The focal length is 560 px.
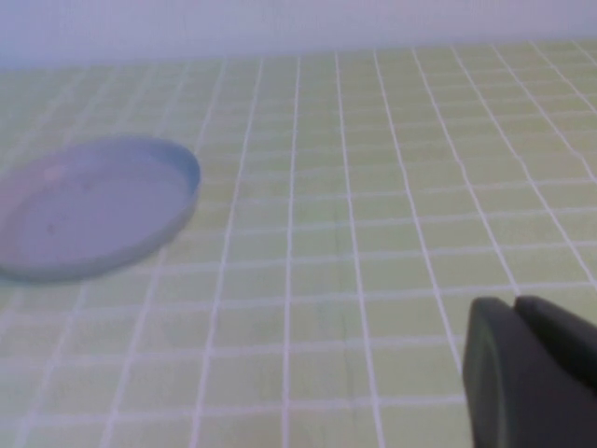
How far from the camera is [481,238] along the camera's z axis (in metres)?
0.41

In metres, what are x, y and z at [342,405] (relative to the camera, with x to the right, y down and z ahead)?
(0.028, 0.094, 0.301)

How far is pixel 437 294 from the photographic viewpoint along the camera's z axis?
1.201 feet

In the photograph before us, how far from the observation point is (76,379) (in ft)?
1.08

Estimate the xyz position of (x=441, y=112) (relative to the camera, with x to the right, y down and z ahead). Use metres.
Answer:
(0.158, -0.124, 0.591)

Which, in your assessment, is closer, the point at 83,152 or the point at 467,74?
the point at 83,152

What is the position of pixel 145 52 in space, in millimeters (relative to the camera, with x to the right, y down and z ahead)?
(-198, -243, 772)

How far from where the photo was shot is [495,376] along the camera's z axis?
0.09 m

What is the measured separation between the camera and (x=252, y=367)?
1.073 feet

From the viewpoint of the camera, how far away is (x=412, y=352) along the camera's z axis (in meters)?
0.33

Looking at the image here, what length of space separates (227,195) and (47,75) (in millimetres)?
417

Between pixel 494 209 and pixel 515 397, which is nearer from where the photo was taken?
pixel 515 397

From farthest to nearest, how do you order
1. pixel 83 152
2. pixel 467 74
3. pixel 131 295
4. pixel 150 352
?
pixel 467 74
pixel 83 152
pixel 131 295
pixel 150 352

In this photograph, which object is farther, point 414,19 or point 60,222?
point 414,19

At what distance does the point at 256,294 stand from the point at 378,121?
0.28m

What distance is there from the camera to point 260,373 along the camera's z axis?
0.32 metres

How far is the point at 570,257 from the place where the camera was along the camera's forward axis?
1.276 feet

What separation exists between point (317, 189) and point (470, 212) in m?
0.13

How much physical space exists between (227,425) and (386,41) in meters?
0.61

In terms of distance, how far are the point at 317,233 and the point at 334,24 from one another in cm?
42.8

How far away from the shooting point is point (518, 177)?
47.8 cm

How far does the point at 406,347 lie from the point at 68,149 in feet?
1.25

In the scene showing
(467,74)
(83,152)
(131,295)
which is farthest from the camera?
(467,74)
